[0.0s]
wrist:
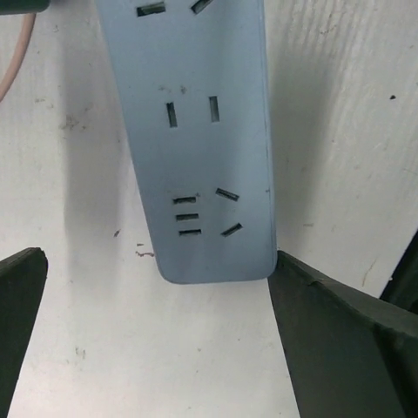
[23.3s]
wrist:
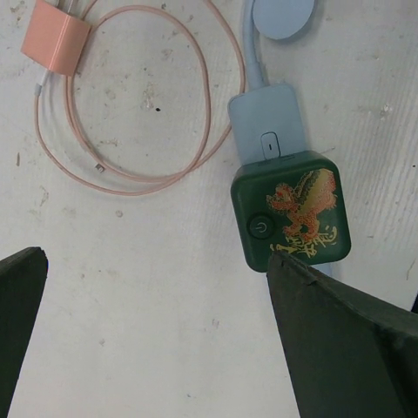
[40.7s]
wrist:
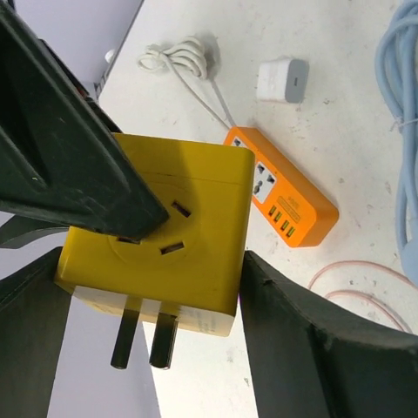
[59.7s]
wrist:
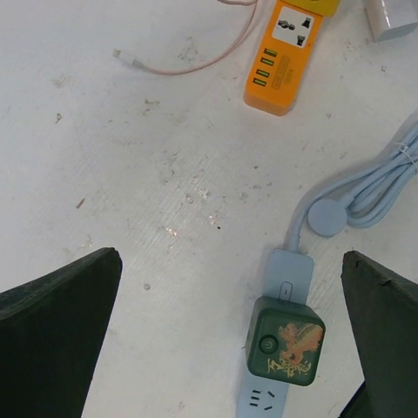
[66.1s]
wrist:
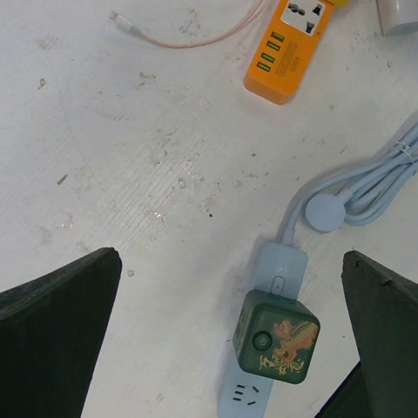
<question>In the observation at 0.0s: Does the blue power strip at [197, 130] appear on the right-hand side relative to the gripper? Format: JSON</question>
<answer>{"estimate": true}</answer>
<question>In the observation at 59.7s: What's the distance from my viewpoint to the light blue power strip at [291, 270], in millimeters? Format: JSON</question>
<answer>{"estimate_mm": 363}</answer>
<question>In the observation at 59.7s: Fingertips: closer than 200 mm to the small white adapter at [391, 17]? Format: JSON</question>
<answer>{"estimate": false}</answer>
